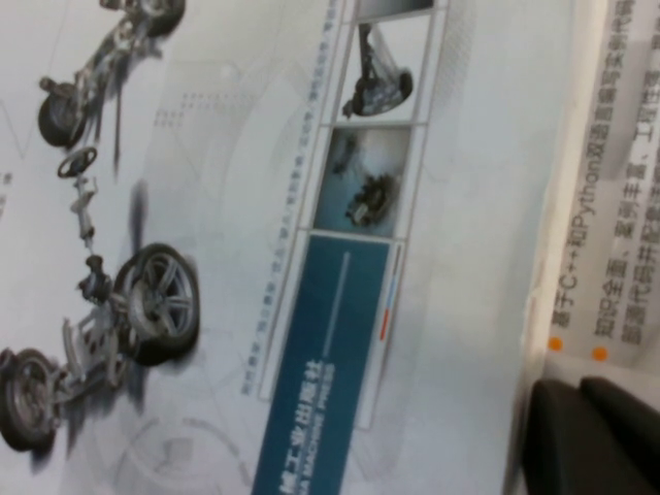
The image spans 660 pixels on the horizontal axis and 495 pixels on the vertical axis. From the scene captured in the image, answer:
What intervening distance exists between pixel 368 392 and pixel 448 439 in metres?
0.019

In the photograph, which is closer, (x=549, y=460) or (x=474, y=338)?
(x=549, y=460)

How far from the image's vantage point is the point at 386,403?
0.130 meters

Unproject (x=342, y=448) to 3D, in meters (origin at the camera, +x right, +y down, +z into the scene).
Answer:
(0.003, 0.039, 0.132)

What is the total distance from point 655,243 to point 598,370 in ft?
0.091

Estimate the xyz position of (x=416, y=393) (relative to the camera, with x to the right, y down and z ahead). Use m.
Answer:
(0.018, 0.027, 0.127)

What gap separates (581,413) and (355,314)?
0.051 m

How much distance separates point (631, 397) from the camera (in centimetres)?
10.6

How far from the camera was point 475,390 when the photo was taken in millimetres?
121

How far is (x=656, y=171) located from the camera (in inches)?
5.00

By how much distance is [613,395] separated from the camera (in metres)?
0.106

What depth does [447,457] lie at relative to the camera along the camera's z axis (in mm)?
121

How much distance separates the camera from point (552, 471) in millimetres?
89

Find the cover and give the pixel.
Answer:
(207, 259)

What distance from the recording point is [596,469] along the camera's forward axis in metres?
0.084

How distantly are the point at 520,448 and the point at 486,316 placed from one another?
25mm
